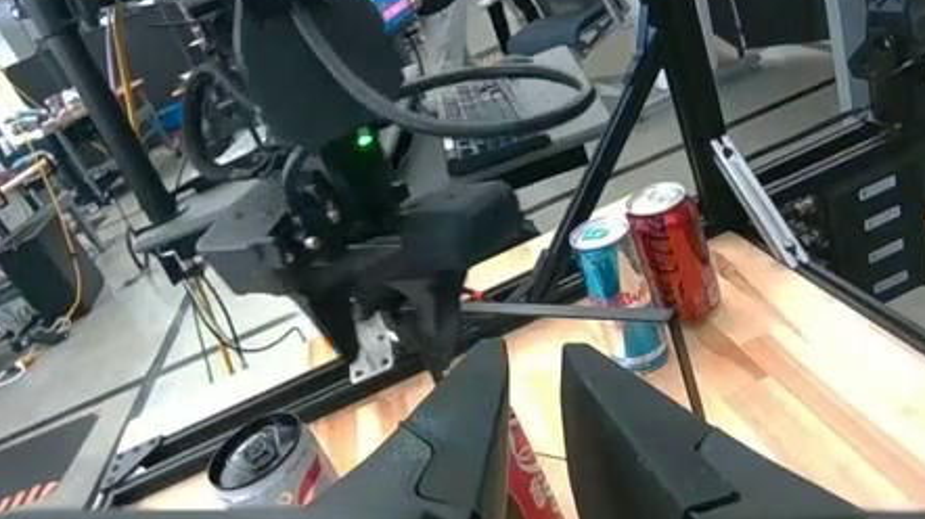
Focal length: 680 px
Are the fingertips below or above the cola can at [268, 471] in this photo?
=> above
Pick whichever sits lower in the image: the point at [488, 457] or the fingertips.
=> the point at [488, 457]
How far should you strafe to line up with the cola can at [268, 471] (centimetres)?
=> left 11
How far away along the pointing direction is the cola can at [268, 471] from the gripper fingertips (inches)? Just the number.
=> 7
